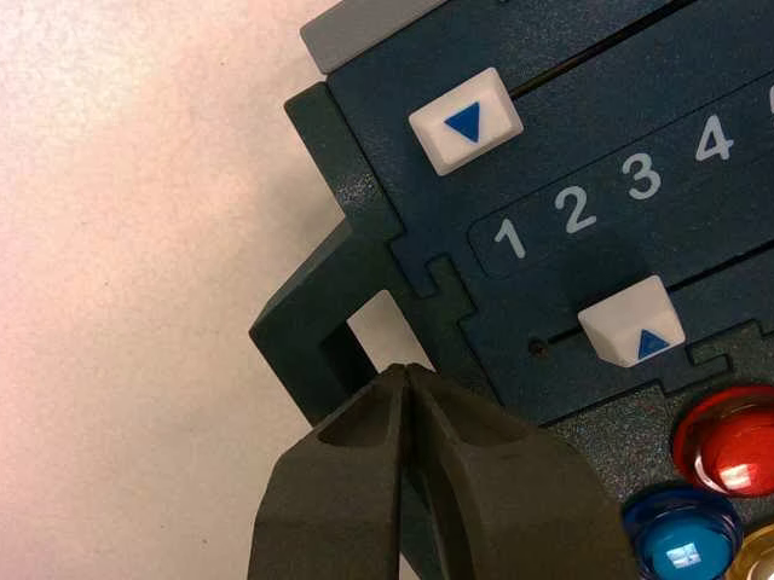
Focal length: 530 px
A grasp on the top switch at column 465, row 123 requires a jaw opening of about 1.7 centimeters.
